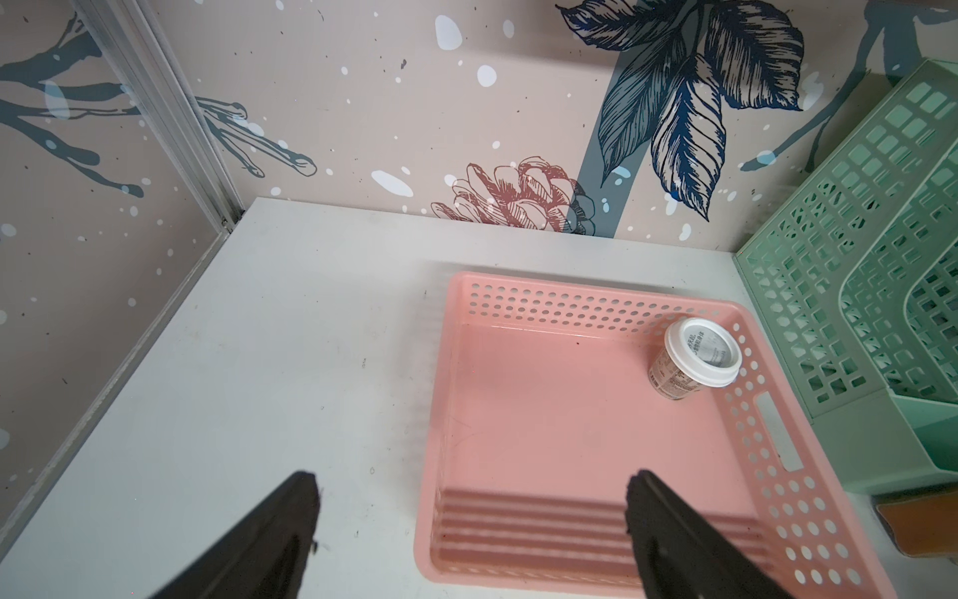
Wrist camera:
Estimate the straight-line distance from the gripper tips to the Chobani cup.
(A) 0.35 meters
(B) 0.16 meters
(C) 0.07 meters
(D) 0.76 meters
A
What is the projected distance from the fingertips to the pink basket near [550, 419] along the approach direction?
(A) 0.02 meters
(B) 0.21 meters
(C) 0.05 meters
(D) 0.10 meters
B
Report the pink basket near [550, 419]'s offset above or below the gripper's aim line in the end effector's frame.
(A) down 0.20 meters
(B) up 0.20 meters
A
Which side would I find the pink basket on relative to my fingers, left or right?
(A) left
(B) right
B
